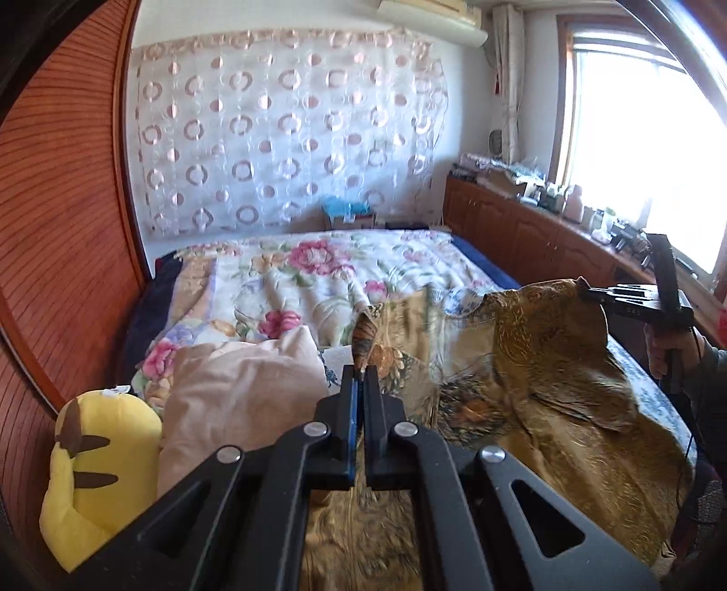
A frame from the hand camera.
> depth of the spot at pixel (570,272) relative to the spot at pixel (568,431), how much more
About 38.7 inches
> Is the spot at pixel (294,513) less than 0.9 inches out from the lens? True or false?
False
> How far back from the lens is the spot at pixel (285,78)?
About 52.2 inches
